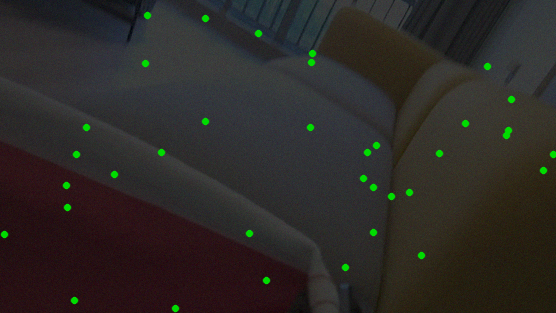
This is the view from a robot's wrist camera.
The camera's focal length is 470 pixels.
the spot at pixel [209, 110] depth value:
3.1 feet
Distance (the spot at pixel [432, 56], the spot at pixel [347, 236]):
7.4 feet
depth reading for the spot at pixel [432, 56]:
9.0 feet
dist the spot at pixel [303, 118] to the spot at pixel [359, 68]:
5.8 feet
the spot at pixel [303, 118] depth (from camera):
4.1 feet
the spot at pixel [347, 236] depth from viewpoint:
2.5 feet
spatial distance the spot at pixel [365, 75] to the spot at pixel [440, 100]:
4.1 feet
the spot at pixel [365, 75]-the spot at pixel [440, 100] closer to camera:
The spot at pixel [440, 100]
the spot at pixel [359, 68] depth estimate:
9.6 feet
